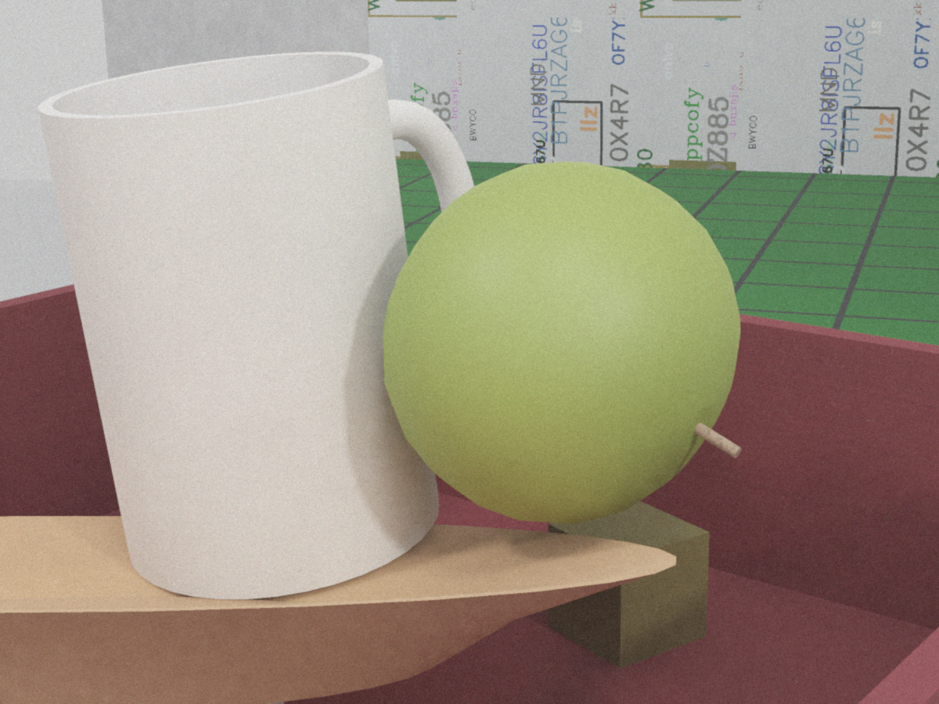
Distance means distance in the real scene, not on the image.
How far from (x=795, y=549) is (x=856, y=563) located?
17 millimetres

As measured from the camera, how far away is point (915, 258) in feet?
2.632

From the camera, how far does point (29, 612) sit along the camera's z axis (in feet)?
0.582

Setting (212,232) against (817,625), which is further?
(817,625)

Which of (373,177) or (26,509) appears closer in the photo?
(373,177)

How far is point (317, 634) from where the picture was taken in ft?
0.675

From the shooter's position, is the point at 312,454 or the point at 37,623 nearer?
the point at 37,623

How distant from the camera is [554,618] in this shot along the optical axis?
38.1 cm

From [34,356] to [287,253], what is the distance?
5.86 inches

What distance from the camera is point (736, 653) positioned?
368 millimetres

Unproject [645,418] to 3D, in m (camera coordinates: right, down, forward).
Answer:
(0.035, 0.013, 0.297)

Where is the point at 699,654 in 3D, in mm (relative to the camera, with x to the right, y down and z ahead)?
(56, 74, 368)

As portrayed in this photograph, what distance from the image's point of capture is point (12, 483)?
0.434 meters

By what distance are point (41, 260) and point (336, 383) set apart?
4048 mm

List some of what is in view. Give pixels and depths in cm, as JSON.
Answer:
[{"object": "block", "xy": [644, 602], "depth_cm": 36.1}]

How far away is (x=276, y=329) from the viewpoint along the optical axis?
318mm

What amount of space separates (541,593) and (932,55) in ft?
2.967

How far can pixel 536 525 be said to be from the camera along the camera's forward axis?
0.449m
